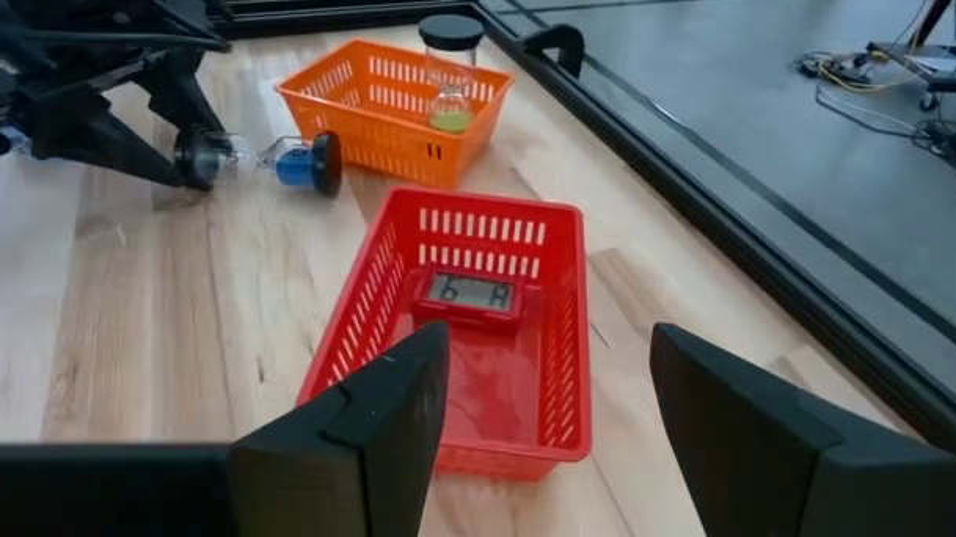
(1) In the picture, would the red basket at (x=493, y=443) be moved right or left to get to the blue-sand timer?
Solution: Left.
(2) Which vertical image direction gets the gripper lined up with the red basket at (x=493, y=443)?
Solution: Down.
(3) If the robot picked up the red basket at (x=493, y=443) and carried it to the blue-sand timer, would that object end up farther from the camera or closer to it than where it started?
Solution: Farther.
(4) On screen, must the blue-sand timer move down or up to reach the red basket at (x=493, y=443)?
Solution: Down.
